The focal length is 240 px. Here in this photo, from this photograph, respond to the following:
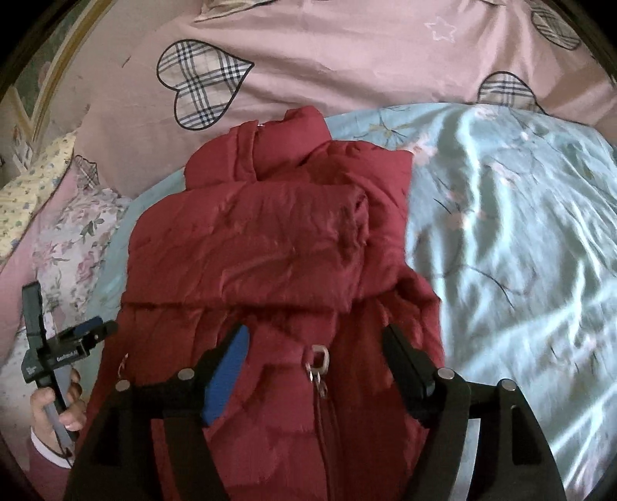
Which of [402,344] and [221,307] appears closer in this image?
[402,344]

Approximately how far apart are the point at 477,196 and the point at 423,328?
19.0 cm

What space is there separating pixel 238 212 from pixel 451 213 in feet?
0.79

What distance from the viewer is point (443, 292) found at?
0.20 metres

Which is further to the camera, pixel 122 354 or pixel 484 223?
pixel 122 354

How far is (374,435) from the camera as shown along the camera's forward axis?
0.13 metres

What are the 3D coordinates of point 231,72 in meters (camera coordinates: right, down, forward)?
(-0.144, -0.338, 0.299)

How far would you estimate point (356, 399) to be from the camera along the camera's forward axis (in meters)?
0.15

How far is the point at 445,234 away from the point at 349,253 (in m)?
0.12

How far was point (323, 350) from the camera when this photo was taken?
189 millimetres

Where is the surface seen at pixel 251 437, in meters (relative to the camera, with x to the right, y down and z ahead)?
(-0.051, 0.144, 0.155)

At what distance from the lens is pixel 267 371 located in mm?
191

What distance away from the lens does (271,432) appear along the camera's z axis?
0.15 metres

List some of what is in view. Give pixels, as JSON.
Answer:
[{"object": "pale blue floral bedsheet", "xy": [520, 231]}]

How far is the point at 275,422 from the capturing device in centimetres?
16.0

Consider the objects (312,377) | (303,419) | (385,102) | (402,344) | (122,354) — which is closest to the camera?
(402,344)

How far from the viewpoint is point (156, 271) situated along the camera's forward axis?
0.27 metres

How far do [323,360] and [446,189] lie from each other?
0.24 meters
